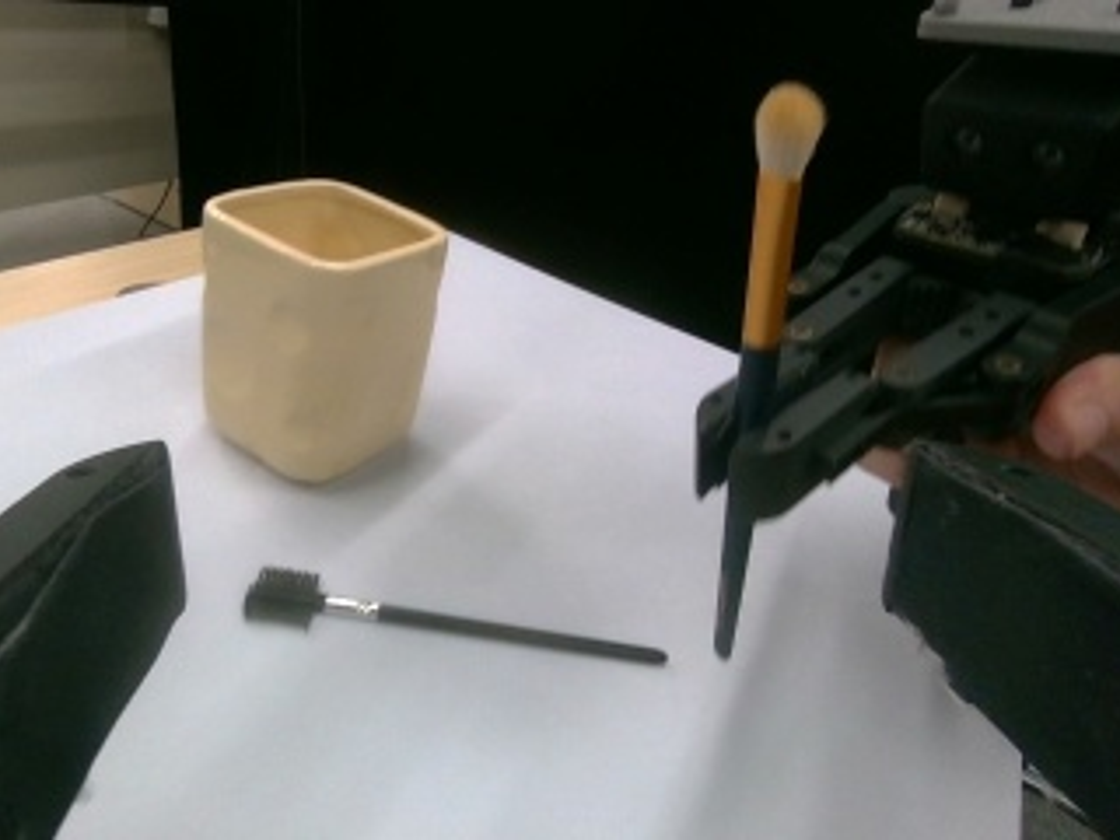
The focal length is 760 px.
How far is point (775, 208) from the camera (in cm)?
13.8
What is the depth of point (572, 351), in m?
0.503
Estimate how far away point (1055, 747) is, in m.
0.070
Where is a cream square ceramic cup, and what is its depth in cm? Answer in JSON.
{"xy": [313, 369], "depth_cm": 30.2}
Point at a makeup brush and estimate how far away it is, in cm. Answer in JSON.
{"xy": [792, 113], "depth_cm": 12.7}
